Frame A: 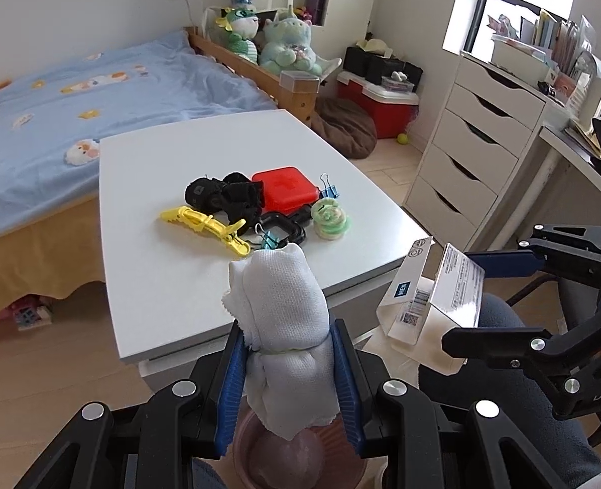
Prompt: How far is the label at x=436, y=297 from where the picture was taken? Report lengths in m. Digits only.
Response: 0.140

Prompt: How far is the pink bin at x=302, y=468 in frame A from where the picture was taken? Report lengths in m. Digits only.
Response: 0.497

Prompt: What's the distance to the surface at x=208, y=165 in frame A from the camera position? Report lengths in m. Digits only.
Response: 0.384

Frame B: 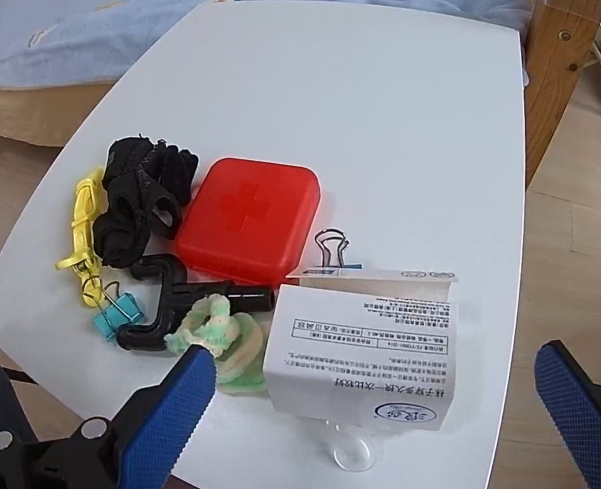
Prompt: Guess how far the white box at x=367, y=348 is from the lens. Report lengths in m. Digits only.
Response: 0.121

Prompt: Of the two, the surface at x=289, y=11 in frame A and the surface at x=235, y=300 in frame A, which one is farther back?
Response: surface at x=289, y=11 in frame A

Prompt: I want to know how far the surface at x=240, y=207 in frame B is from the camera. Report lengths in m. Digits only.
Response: 0.183

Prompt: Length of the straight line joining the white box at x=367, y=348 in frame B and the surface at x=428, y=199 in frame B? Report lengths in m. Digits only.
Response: 0.102

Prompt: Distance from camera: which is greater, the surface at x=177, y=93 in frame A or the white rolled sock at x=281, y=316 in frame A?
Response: surface at x=177, y=93 in frame A

